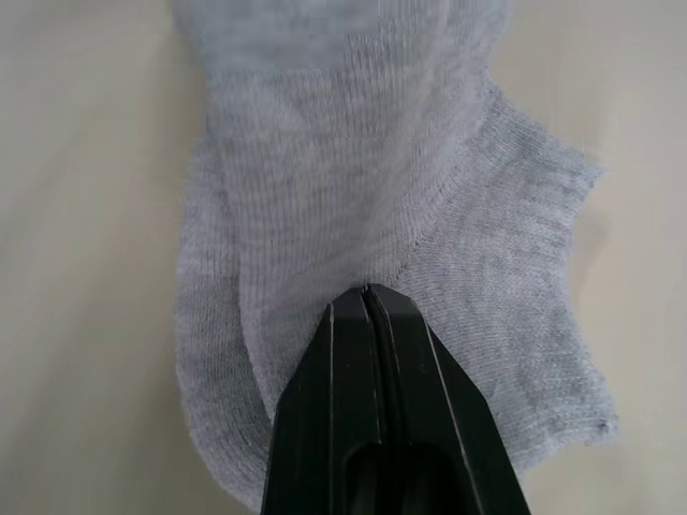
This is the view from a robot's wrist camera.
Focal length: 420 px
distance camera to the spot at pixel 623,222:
99 millimetres
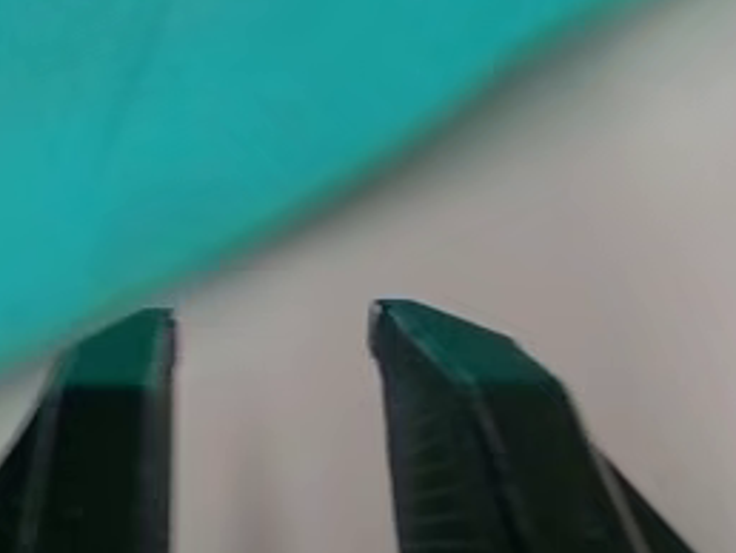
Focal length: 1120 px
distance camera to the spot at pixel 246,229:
162 millimetres
